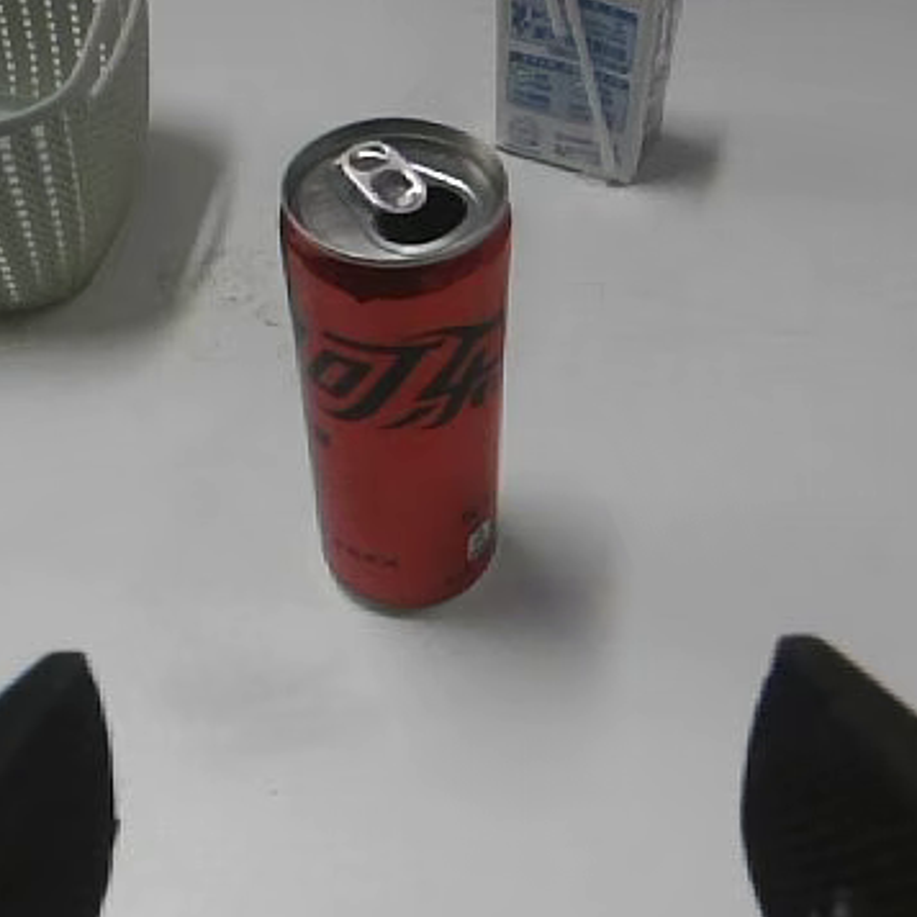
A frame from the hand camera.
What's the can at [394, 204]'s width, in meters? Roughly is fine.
Approx. 0.05 meters.
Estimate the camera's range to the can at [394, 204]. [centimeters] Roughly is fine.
Approx. 29 centimeters.
